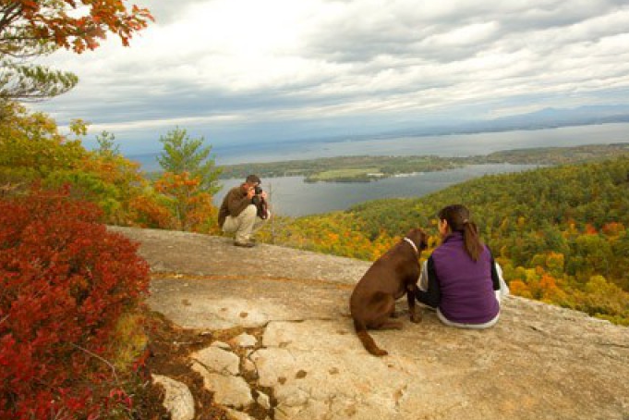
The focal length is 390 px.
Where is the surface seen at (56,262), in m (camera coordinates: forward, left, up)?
(3.30, 2.07, -0.42)

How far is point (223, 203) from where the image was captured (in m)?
8.48

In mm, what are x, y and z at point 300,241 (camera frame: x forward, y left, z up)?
(12193, 389, -983)

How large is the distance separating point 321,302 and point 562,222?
73.6 metres

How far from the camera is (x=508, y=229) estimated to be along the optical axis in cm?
6462

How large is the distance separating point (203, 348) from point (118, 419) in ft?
3.91

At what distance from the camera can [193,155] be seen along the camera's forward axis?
71.0 ft

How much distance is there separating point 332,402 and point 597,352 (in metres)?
3.04

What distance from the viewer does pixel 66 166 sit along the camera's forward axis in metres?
12.5

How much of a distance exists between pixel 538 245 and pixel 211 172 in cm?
5095

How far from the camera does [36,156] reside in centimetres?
1204

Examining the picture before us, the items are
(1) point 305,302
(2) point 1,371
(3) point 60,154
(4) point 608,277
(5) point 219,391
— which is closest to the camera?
(2) point 1,371

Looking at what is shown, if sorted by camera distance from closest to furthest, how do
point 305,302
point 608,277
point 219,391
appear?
point 219,391
point 305,302
point 608,277

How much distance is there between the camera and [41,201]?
509 centimetres

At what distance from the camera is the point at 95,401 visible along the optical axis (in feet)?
8.71

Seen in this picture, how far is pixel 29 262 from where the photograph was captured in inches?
121

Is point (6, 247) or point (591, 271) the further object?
point (591, 271)

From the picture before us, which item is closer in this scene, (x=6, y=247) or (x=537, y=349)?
(x=6, y=247)

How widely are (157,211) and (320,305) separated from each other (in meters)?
9.49

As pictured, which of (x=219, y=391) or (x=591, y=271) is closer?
(x=219, y=391)

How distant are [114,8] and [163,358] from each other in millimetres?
3594

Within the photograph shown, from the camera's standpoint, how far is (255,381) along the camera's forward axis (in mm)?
3549

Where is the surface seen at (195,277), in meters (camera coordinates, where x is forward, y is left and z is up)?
(6.11, 1.80, -1.03)
